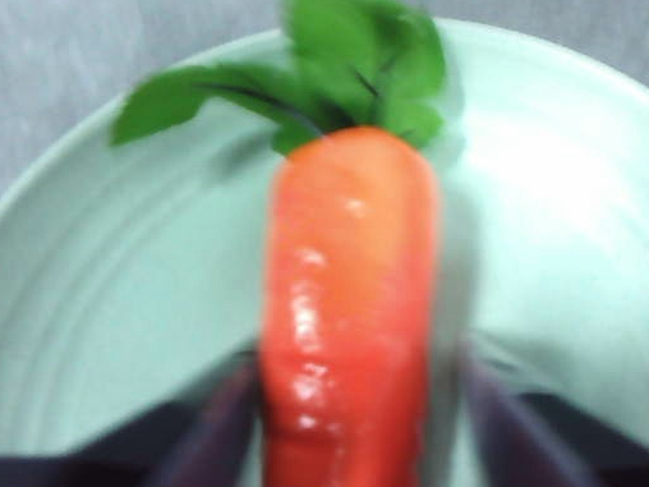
**Question:** the depth at the spot at 468,414?
Options: 0.120 meters | 0.198 meters | 0.327 meters | 0.073 meters
**Answer:** 0.120 meters

**Question:** Tell me the distance from the viewpoint to the spot at 414,225.
Options: 0.506 meters | 0.311 meters | 0.191 meters | 0.117 meters
**Answer:** 0.117 meters

**Question:** Give the depth of the spot at 312,283 relative to the camera.
Options: 0.050 meters | 0.111 meters
**Answer:** 0.111 meters

**Question:** Estimate the distance between the camera and the spot at 95,87.
Options: 0.287 meters | 0.203 meters | 0.408 meters
**Answer:** 0.203 meters

